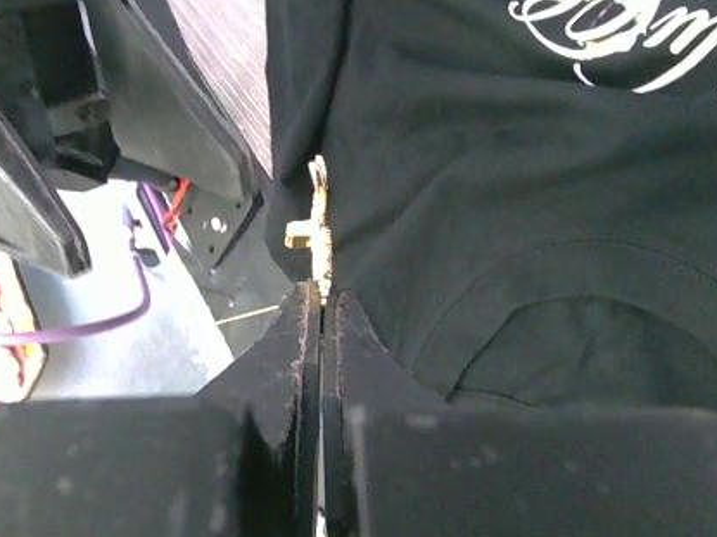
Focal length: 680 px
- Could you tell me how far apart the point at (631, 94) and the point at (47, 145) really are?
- The estimated distance from the point at (47, 145) to the point at (631, 94) is 8.6 in.
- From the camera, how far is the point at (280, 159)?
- The photo places the point at (280, 159) at a depth of 15.8 in.
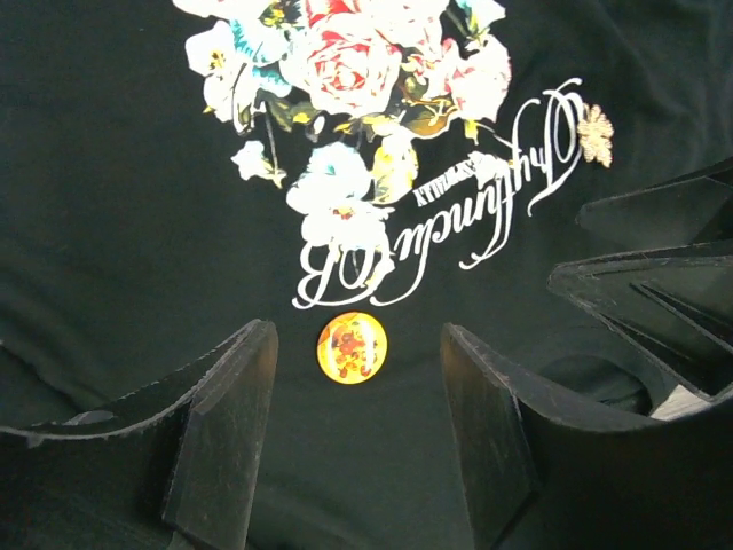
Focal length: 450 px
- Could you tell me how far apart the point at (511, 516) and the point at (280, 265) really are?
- The estimated distance from the point at (280, 265) to the point at (511, 516) is 7.6 in.
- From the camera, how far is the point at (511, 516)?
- The photo places the point at (511, 516) at a depth of 3.3 in.
